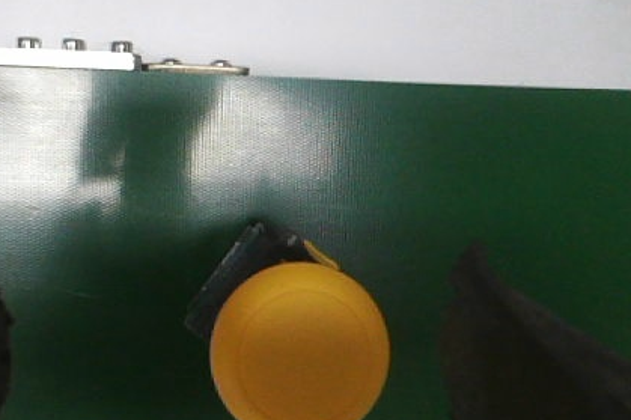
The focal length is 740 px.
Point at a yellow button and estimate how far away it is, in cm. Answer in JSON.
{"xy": [301, 343], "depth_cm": 15.8}
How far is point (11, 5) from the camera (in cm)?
28.2
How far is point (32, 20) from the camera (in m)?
0.282
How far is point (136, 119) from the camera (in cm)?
22.3
